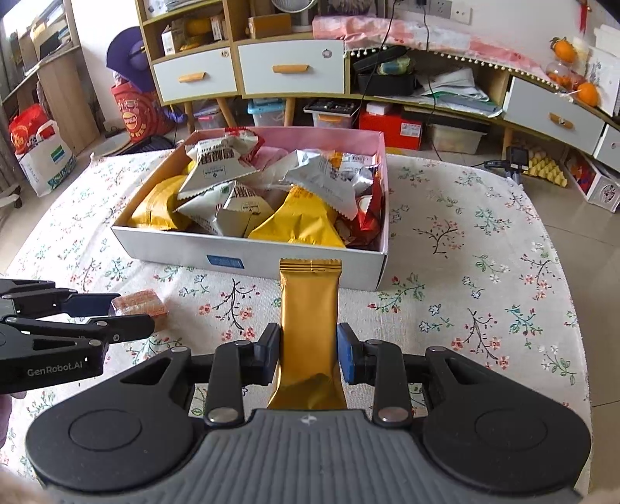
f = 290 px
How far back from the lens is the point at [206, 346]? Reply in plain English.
The point at [206, 346] appears at a camera distance of 0.201 m.
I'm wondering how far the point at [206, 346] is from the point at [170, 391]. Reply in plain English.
distance from the point at [170, 391] to the point at [206, 346] is roughly 0.146 m
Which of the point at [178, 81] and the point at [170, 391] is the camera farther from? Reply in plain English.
Seen from the camera, of the point at [178, 81] and the point at [170, 391] the further one is the point at [178, 81].
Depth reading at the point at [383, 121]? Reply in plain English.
The point at [383, 121] sits 0.885 m from the camera.
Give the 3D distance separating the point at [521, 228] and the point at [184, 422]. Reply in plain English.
The point at [521, 228] and the point at [184, 422] sit about 0.351 m from each other.
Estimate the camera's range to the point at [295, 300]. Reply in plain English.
The point at [295, 300] is at a depth of 0.128 m.
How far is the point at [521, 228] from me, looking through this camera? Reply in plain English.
Seen from the camera, the point at [521, 228] lies at a depth of 0.262 m.
